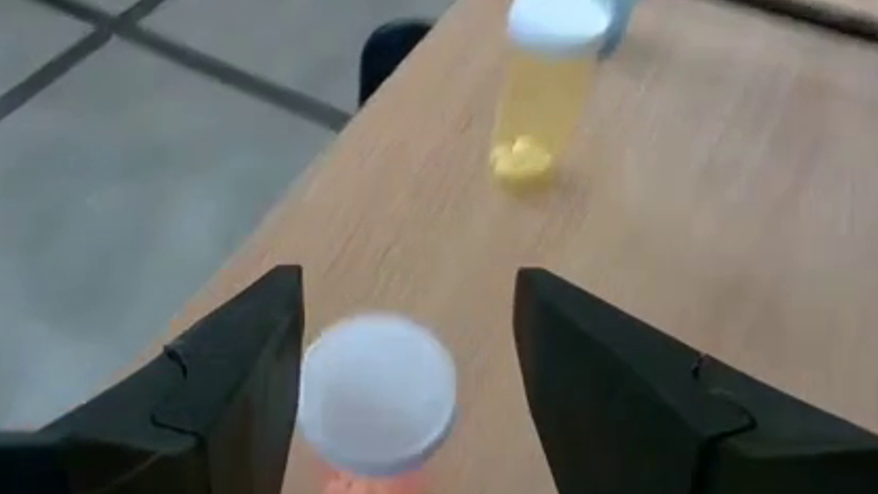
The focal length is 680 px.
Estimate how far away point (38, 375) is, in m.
1.20
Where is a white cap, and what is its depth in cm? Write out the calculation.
Location: (377, 377)
Endpoints: (375, 314), (375, 476)
Size in pixels = 476 - 314 = 162 px
Actual size: about 2.6 cm
Distance = focal length * actual size / size in pixels = 680 * 2.6 / 162 = 10.9 cm
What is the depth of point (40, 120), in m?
1.62
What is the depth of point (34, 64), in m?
1.76
